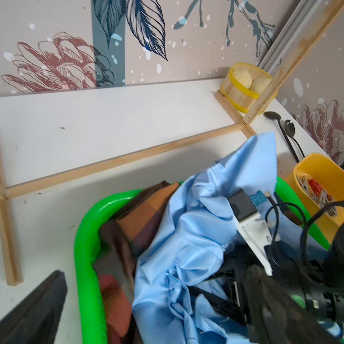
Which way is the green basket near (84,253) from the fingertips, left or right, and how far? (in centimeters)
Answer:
Just about 8.9 centimeters left.
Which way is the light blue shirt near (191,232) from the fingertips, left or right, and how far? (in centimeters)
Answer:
Just about 4.7 centimeters right.
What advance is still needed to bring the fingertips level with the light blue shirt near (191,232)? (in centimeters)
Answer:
11.4 centimeters from the fingertips.
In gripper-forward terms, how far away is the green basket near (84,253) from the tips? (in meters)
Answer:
0.115 meters more.
